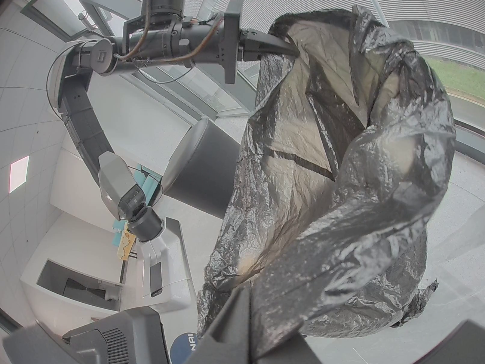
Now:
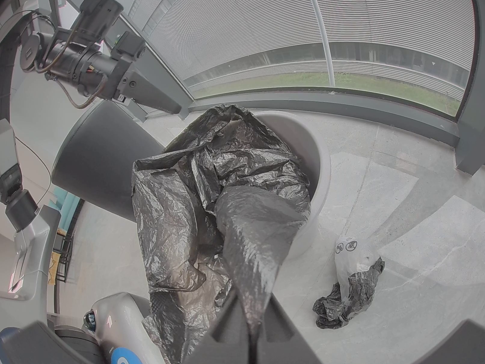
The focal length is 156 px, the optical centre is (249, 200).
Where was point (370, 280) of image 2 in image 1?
[425, 296]
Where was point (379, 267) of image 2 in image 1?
[433, 287]
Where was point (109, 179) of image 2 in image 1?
[220, 192]
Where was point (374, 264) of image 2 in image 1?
[431, 285]
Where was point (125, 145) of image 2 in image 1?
[232, 163]
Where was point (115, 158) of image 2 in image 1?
[226, 176]
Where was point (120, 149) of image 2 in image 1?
[229, 168]
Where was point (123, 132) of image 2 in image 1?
[229, 152]
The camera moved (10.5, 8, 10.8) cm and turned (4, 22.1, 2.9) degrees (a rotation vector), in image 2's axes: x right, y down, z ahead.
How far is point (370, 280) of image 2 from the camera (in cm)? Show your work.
In image 1: (425, 296)
Lens distortion: too large to triangulate
Depth ≈ 19.8 cm
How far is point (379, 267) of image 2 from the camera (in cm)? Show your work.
In image 1: (433, 287)
Lens distortion: too large to triangulate
Depth ≈ 21.1 cm
